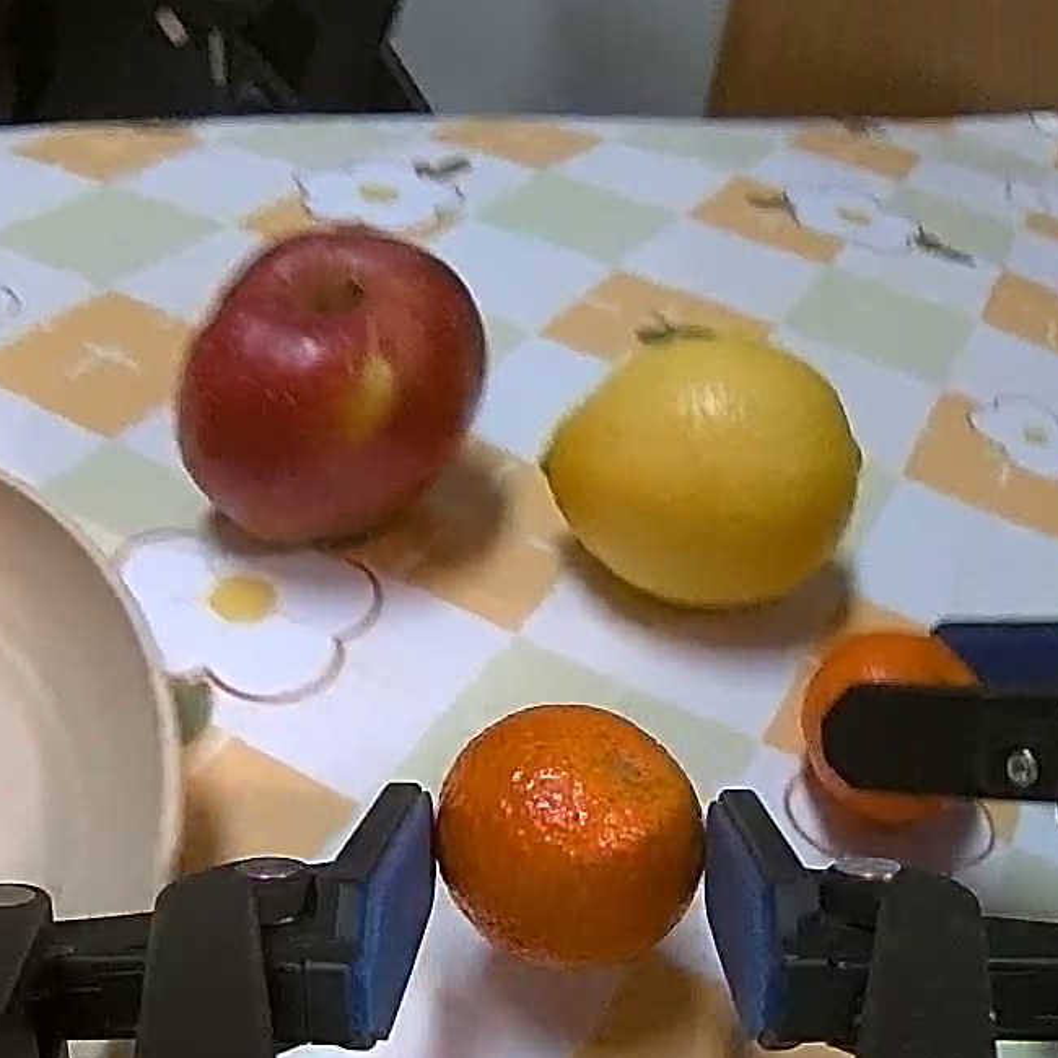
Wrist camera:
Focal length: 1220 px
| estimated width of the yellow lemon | 0.058 metres. |
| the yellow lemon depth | 0.234 metres. |
